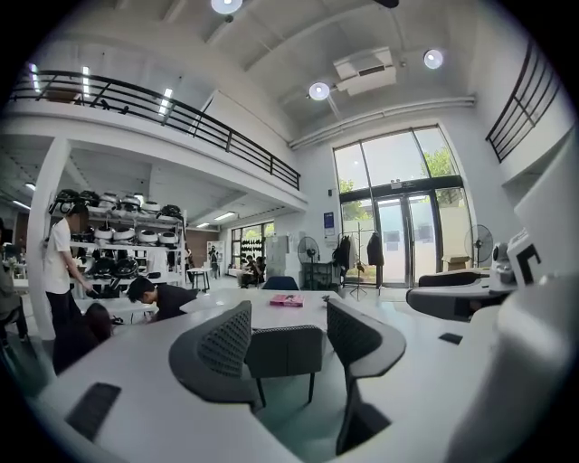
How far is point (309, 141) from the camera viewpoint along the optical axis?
4215 mm

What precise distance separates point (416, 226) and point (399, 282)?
5.085ft

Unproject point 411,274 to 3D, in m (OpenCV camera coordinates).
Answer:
(3.176, 1.055, 2.795)

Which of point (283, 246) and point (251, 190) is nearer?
point (251, 190)

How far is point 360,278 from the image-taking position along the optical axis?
11.778 feet

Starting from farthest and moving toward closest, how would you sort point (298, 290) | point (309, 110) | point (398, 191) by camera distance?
point (309, 110) → point (398, 191) → point (298, 290)

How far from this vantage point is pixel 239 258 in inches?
225.35

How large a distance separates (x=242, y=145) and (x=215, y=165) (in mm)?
1047

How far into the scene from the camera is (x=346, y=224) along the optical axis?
3933 millimetres

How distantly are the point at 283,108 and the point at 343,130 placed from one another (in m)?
2.151

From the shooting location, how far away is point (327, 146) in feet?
13.699

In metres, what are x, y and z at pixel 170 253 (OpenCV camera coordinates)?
(-2.144, 0.355, 2.008)

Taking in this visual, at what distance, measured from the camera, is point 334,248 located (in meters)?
3.857

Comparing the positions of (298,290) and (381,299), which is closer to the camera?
(298,290)

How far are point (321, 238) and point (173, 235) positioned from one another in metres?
3.630

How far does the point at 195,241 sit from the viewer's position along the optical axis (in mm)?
5139

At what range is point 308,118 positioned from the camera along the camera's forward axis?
4.114 metres
